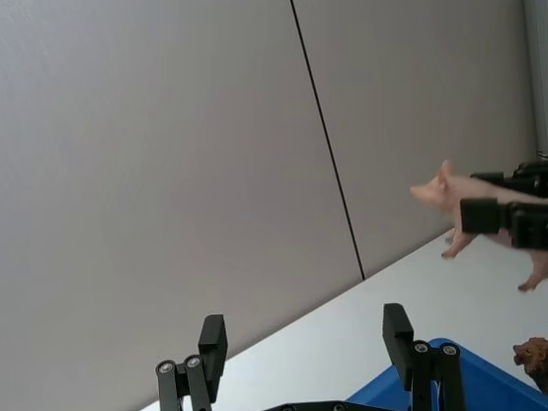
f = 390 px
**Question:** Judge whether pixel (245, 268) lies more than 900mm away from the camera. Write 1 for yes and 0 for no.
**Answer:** 0

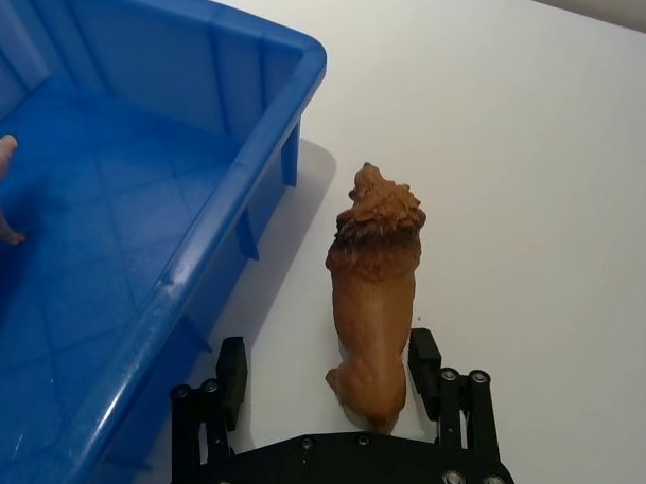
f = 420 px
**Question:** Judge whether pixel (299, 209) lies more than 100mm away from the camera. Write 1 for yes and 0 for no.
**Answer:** 1

